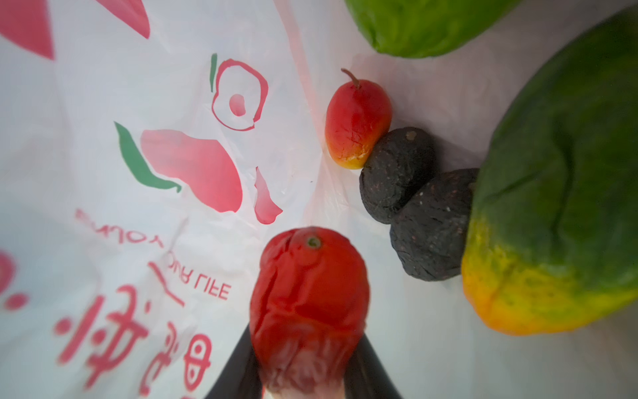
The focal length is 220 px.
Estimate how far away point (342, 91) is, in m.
0.17
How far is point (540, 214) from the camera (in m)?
0.07
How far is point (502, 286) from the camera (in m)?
0.09
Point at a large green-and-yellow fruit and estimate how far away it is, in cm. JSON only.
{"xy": [559, 207], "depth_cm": 6.7}
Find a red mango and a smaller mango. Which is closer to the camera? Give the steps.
Red mango: pixel (307, 287), depth ~ 6.8 cm
Smaller mango: pixel (357, 120), depth ~ 16.3 cm
Comparison: 6.8 < 16.3
Closer: red mango
